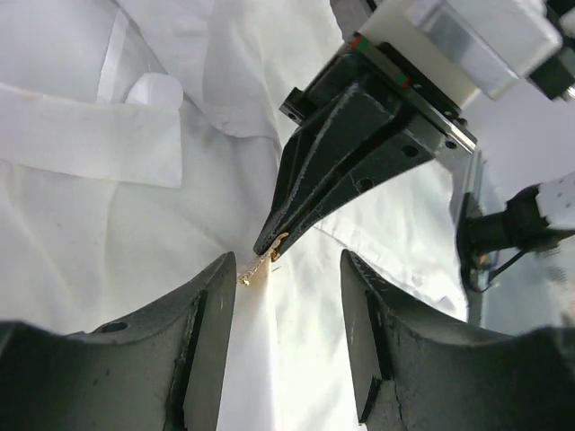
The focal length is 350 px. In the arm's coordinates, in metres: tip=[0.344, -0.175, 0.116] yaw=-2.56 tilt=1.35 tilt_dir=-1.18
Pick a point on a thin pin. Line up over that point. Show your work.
Thin pin: pixel (254, 265)
Spot straight below the gripper: (185, 295)
Gap right in the image ≈ 0.030 m
Gap up in the image ≈ 0.018 m
Image right, in the arm's axes = (cos(yaw), sin(yaw)) = (cos(-2.56), sin(-2.56)) = (-0.836, -0.549)
Image up, in the arm's axes = (-sin(yaw), cos(yaw)) = (0.549, -0.836)
Move = gap right * image right + gap up * image up = 0.030 * (-0.836, -0.549) + 0.018 * (0.549, -0.836) = (-0.015, -0.032) m
New position = tip + move = (0.344, -0.175) + (-0.015, -0.032) = (0.329, -0.207) m
Distance to move = sqrt((-0.015)^2 + (-0.032)^2) = 0.035 m
Already lined up (within 0.02 m)? 0.035 >= 0.02, so no
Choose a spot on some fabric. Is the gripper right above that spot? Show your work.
Fabric: pixel (106, 247)
Spot straight below the gripper: (185, 295)
Gap right in the image ≈ -0.051 m
Gap up in the image ≈ 0.020 m
Image right, in the arm's axes = (cos(yaw), sin(yaw)) = (cos(-2.56), sin(-2.56)) = (-0.836, -0.549)
Image up, in the arm's axes = (-sin(yaw), cos(yaw)) = (0.549, -0.836)
Move = gap right * image right + gap up * image up = -0.051 * (-0.836, -0.549) + 0.020 * (0.549, -0.836) = (0.054, 0.011) m
New position = tip + move = (0.344, -0.175) + (0.054, 0.011) = (0.398, -0.164) m
Distance to move = sqrt(0.054^2 + 0.011^2) = 0.055 m
Lined up (within 0.02 m)? 0.055 >= 0.02, so no
